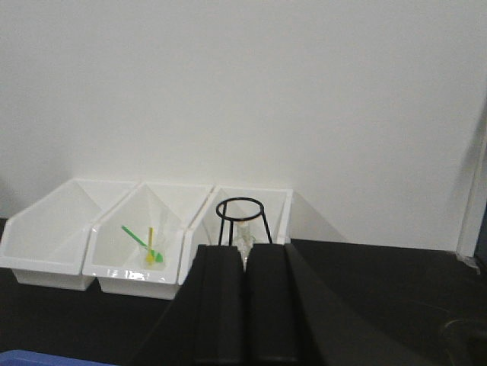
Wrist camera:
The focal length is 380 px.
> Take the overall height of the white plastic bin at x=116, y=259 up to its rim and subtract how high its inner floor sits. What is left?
approximately 10.1 centimeters
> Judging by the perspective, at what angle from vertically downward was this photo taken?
approximately 66 degrees
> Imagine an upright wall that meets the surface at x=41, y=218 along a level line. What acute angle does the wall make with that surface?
approximately 4 degrees
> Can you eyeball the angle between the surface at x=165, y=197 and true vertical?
approximately 5 degrees
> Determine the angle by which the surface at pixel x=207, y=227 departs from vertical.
approximately 1 degree
